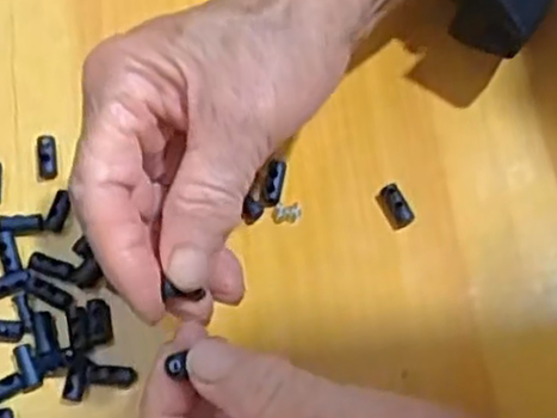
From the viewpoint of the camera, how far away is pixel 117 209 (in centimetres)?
26.9

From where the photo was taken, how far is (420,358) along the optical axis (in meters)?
0.337

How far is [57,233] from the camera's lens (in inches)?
14.22

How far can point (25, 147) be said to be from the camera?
37.6cm

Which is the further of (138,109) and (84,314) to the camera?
(84,314)

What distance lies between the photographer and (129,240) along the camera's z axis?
26.9 cm

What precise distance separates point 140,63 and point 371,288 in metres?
0.136

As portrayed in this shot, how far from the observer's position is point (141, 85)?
275 millimetres

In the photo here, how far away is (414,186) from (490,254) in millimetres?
44

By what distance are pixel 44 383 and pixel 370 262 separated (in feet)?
0.474

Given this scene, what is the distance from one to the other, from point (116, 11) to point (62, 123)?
6.4 cm

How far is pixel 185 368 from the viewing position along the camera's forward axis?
0.257 metres

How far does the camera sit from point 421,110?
0.373m

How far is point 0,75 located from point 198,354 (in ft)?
0.650

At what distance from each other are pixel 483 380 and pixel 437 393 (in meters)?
0.020

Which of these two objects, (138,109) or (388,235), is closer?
(138,109)

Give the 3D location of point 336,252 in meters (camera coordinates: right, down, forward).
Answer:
(0.025, 0.019, 0.352)

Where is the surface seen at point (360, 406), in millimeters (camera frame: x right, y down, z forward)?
(24, 58, 238)

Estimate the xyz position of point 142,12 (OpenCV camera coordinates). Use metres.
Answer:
(-0.065, -0.093, 0.407)

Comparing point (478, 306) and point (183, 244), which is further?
point (478, 306)

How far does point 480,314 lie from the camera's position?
342 mm
